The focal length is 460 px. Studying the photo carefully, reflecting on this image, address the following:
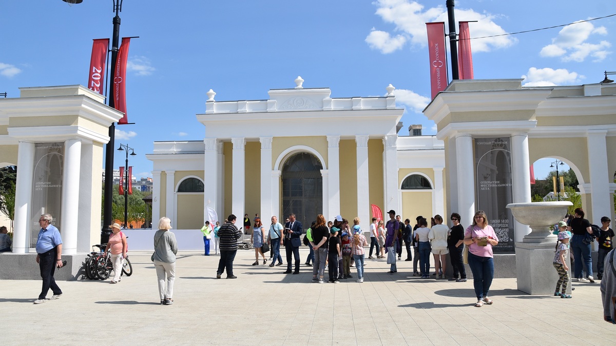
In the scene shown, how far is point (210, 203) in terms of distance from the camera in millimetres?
27359

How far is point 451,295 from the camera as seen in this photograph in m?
8.99

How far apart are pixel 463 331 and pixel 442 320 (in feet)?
2.39

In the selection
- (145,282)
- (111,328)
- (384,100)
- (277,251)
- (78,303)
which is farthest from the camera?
(384,100)

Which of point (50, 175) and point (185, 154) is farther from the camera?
point (185, 154)

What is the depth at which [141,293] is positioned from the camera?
9523mm

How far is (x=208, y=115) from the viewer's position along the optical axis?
27.7 metres

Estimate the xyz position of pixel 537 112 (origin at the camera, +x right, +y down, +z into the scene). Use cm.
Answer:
(692, -184, 1381)

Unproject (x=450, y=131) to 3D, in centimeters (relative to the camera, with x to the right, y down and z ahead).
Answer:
(380, -110, 1221)

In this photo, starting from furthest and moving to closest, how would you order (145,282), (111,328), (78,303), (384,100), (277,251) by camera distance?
(384,100) > (277,251) > (145,282) > (78,303) > (111,328)

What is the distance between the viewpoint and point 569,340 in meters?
5.52

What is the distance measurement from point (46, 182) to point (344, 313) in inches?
354

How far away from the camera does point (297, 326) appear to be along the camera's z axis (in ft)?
21.1

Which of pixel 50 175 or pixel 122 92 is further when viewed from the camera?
pixel 122 92

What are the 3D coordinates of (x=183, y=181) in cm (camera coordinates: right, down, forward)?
(-887, 58, 3259)

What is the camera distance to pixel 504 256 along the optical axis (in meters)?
11.3

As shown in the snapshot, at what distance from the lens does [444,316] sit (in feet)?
23.1

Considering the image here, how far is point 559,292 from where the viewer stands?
8.70m

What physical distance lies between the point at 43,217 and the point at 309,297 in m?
5.20

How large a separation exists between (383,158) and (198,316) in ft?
74.5

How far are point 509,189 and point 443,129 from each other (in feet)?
7.77

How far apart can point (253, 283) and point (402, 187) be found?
21104mm

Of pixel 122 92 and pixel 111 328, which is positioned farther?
pixel 122 92
